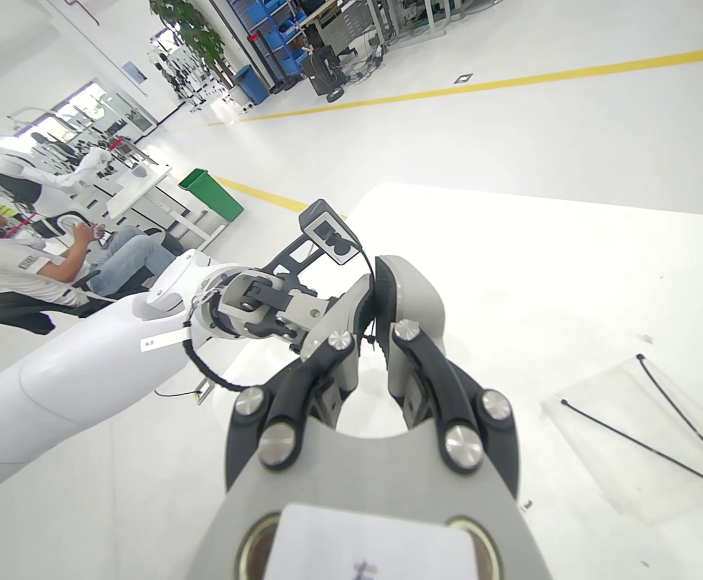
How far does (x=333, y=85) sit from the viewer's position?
3.227 m

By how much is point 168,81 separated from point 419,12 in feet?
15.947

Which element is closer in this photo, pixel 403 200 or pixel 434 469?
pixel 434 469

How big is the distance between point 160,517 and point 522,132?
9.325 ft

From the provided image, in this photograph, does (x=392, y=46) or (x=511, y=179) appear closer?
(x=511, y=179)

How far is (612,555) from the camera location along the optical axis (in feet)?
0.632

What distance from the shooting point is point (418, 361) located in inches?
3.09

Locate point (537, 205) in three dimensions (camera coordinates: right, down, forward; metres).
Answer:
(0.265, -0.105, 0.390)

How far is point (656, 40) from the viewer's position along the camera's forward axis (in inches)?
54.58

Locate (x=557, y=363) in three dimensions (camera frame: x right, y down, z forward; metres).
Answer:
(0.208, 0.104, 0.275)

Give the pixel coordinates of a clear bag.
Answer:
(631, 473)

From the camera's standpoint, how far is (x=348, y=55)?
12.013 ft

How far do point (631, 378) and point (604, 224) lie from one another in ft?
0.660

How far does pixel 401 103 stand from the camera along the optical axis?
2.343 metres

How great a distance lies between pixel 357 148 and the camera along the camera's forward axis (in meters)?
2.241

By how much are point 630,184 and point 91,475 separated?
10.949 ft

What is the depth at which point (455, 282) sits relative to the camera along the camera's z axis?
0.379 metres

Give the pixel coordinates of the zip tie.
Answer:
(373, 336)

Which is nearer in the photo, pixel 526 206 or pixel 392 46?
pixel 526 206
